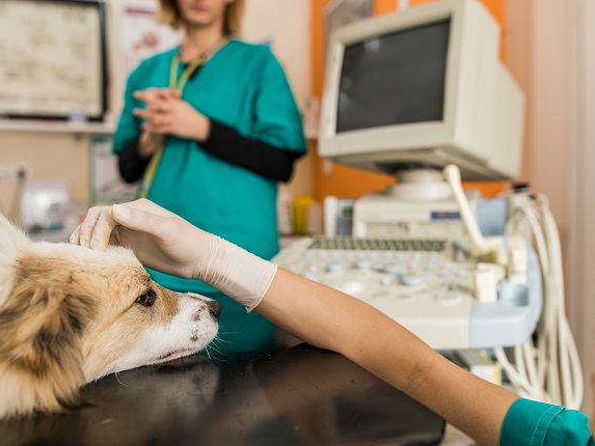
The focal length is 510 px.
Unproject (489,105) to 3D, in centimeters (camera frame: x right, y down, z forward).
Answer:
(44, -27, 118)

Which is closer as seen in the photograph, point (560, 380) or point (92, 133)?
point (560, 380)

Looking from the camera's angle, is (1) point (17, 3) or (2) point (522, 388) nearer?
(2) point (522, 388)

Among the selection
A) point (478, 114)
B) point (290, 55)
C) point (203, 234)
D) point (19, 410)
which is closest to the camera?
point (19, 410)

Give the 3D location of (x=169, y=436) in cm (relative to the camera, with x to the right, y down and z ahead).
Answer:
(-9, 15, 37)

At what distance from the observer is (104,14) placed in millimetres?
2581

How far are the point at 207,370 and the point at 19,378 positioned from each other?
18 cm

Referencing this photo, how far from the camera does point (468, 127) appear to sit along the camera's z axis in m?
1.07

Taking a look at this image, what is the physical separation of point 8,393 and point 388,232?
97 centimetres

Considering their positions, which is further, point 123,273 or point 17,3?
point 17,3

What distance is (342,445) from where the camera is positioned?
345 millimetres

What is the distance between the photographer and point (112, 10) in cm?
265

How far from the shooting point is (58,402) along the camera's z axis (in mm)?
458

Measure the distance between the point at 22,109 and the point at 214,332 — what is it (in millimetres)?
2315

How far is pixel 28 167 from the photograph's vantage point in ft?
8.43

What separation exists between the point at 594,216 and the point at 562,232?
148mm

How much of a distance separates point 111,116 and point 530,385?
2.34 metres

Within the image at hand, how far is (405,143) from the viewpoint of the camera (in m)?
1.12

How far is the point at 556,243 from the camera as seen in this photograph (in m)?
1.12

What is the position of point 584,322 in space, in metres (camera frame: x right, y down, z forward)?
(0.85, 0.29, 1.52)

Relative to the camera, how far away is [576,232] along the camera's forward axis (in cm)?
158

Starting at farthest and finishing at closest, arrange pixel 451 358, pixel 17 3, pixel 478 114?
pixel 17 3
pixel 478 114
pixel 451 358

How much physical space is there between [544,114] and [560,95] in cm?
10
